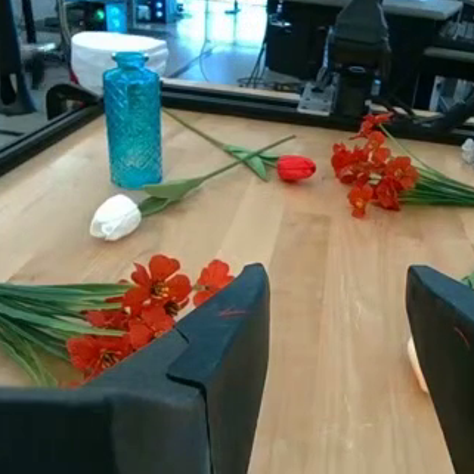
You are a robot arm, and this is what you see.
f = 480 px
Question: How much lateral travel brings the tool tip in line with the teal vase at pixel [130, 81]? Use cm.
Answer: Should be 17.4 centimetres left.

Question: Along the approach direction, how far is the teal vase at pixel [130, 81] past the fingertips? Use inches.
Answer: Something like 15.2 inches.

